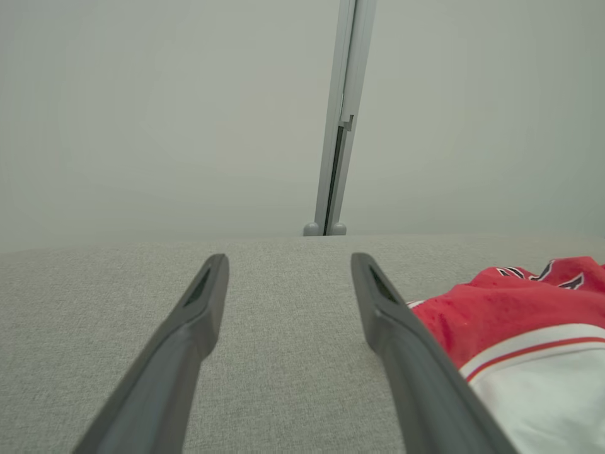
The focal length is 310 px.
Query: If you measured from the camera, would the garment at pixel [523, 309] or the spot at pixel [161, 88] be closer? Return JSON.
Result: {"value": "garment at pixel [523, 309]"}
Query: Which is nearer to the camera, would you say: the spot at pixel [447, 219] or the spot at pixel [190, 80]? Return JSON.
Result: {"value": "spot at pixel [190, 80]"}
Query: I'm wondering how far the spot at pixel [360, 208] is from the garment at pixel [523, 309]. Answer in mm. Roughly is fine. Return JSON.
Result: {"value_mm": 611}
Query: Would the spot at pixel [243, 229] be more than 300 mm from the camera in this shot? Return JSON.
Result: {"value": true}
